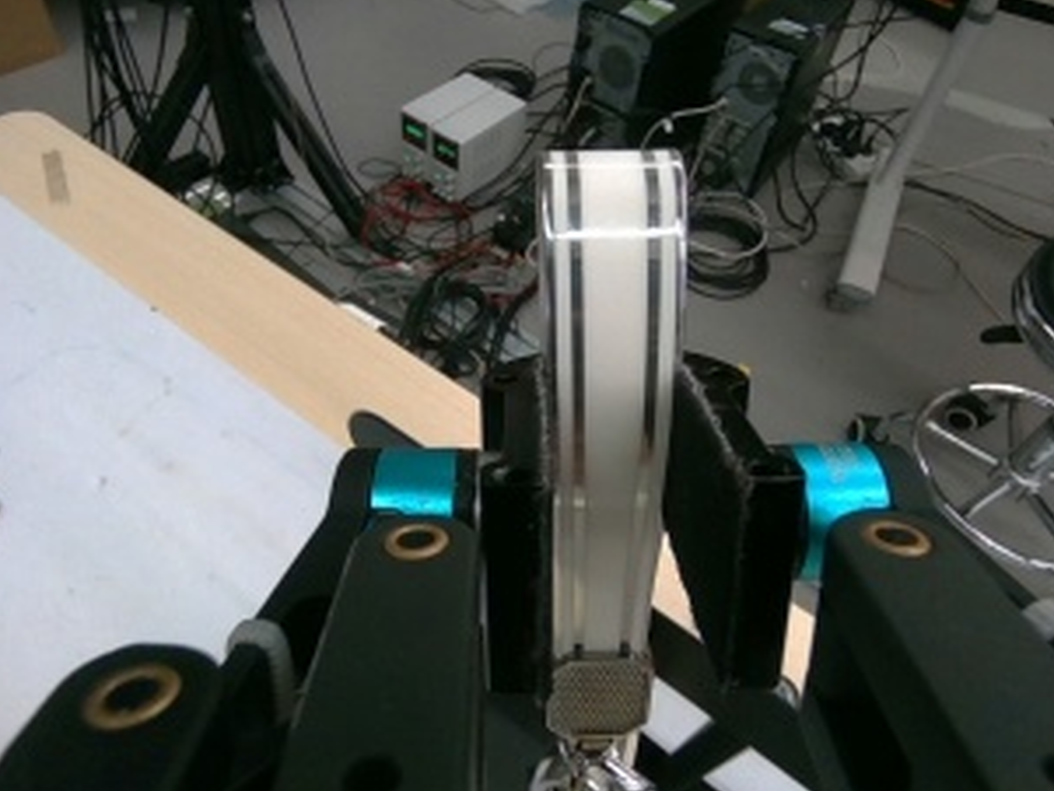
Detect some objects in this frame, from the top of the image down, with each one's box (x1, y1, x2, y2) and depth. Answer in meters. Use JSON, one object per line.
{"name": "white power supply", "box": [399, 74, 497, 182], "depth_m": 1.454}
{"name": "white power supply", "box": [431, 88, 525, 200], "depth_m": 1.461}

